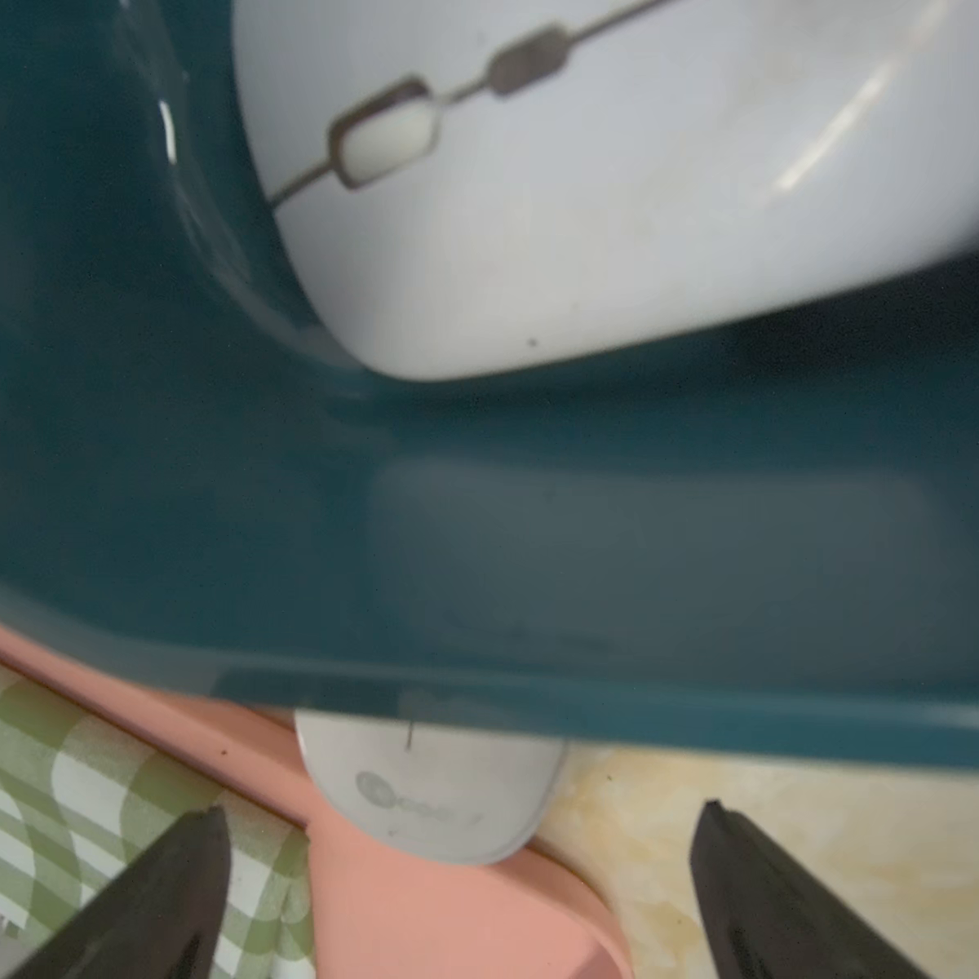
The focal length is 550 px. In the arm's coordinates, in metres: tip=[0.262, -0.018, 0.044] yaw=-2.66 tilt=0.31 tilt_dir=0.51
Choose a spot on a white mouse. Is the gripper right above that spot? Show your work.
White mouse: pixel (552, 178)
Going straight down, the gripper lands at: (450, 787)
Offset right in the image ≈ 0.011 m
Offset up in the image ≈ 0.092 m
Image right, in the arm's axes = (cos(yaw), sin(yaw)) = (cos(-2.66), sin(-2.66)) = (-0.886, -0.463)
Image up, in the arm's axes = (-sin(yaw), cos(yaw)) = (0.463, -0.886)
Move = offset right × image right + offset up × image up = 0.011 × (-0.886, -0.463) + 0.092 × (0.463, -0.886) = (0.033, -0.087) m
Target = tip + move = (0.262, -0.018) + (0.033, -0.087) = (0.295, -0.105) m
Length of the move = √(0.033² + (-0.087)²) = 0.093 m
Lined up (within 0.02 m)? 0.093 ≥ 0.02, so no
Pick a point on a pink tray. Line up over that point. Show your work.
Pink tray: pixel (411, 915)
Going straight down, the gripper lands at: (450, 787)
Offset right in the image ≈ -0.021 m
Offset up in the image ≈ -0.098 m
Image right, in the arm's axes = (cos(yaw), sin(yaw)) = (cos(-2.66), sin(-2.66)) = (-0.886, -0.463)
Image up, in the arm's axes = (-sin(yaw), cos(yaw)) = (0.463, -0.886)
Move = offset right × image right + offset up × image up = -0.021 × (-0.886, -0.463) + (-0.098) × (0.463, -0.886) = (-0.027, 0.097) m
Target = tip + move = (0.262, -0.018) + (-0.027, 0.097) = (0.235, 0.079) m
Length of the move = √((-0.027)² + 0.097²) = 0.101 m
Lined up already (within 0.02 m)? 0.101 ≥ 0.02, so no
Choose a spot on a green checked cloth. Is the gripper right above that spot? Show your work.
Green checked cloth: pixel (63, 797)
Going straight down, the gripper lands at: (450, 787)
Offset right in the image ≈ -0.121 m
Offset up in the image ≈ -0.055 m
Image right, in the arm's axes = (cos(yaw), sin(yaw)) = (cos(-2.66), sin(-2.66)) = (-0.886, -0.463)
Image up, in the arm's axes = (-sin(yaw), cos(yaw)) = (0.463, -0.886)
Move = offset right × image right + offset up × image up = -0.121 × (-0.886, -0.463) + (-0.055) × (0.463, -0.886) = (0.082, 0.105) m
Target = tip + move = (0.262, -0.018) + (0.082, 0.105) = (0.344, 0.087) m
Length of the move = √(0.082² + 0.105²) = 0.133 m
Lined up (within 0.02 m)? 0.133 ≥ 0.02, so no
